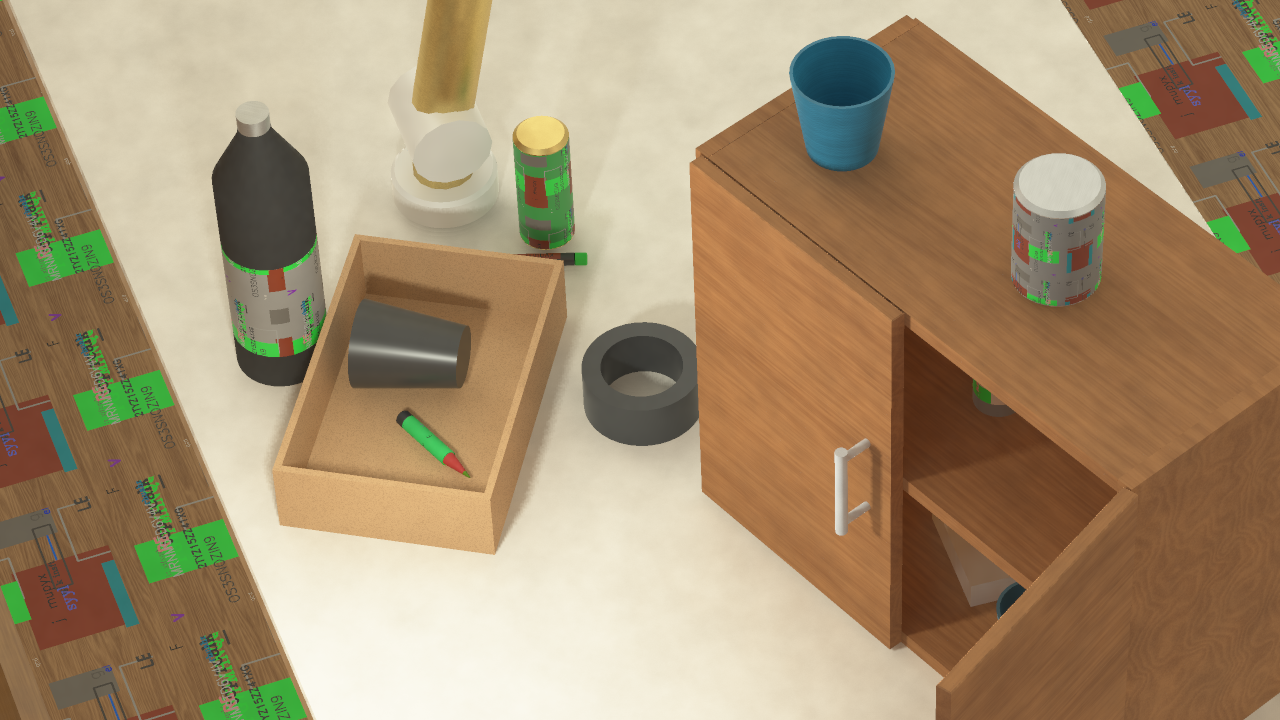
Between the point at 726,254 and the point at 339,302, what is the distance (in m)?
0.501

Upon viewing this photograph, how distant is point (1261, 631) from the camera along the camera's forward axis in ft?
13.219

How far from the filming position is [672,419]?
4329mm

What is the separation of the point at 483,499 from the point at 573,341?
0.280m

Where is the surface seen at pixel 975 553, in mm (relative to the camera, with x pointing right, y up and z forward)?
(296, -171, 4186)

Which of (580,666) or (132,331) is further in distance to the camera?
(132,331)

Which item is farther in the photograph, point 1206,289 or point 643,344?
point 643,344

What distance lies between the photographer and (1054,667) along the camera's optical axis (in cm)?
374.7

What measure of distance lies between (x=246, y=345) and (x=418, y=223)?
24.9 centimetres

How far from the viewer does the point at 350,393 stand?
439.8 cm

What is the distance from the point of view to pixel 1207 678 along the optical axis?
4.009 m

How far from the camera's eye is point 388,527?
13.991ft

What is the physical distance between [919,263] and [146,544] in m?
1.785

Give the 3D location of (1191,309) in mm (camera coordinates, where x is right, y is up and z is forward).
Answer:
(448, 41, 3858)

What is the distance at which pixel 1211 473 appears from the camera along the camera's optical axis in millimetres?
3804

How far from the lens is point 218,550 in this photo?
17.924 ft

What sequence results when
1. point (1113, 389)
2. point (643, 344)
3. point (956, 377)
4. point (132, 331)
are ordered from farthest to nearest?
point (132, 331), point (643, 344), point (956, 377), point (1113, 389)
